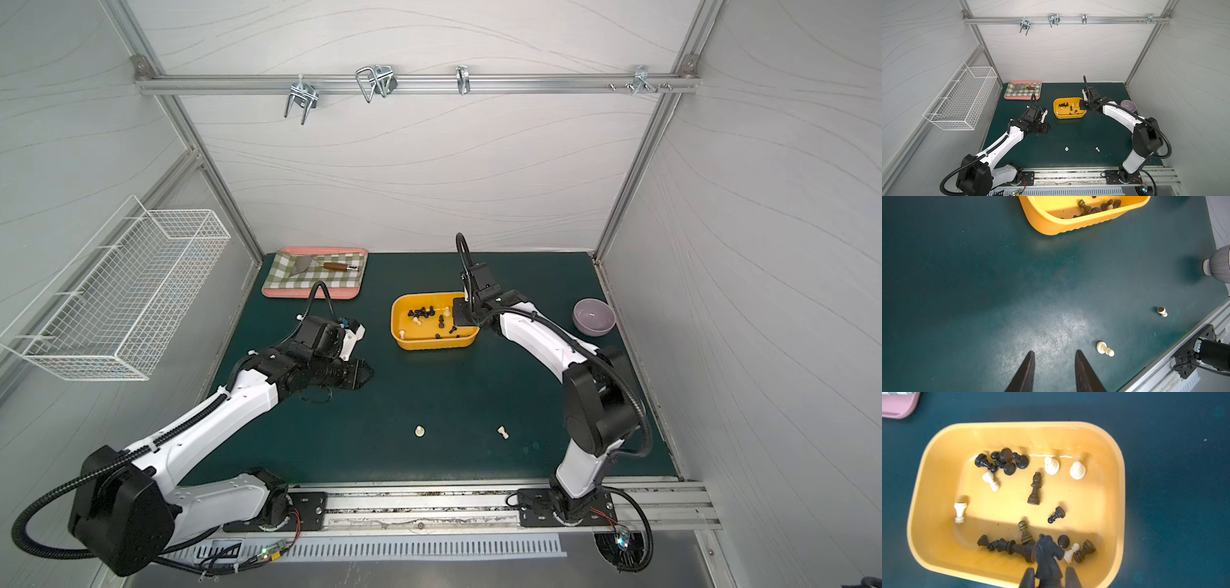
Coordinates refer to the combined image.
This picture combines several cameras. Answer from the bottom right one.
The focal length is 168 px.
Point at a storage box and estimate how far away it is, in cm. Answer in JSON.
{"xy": [1018, 425], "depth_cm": 19.8}
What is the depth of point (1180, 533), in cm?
20.4
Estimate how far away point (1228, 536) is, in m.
0.194
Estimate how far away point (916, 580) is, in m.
0.265
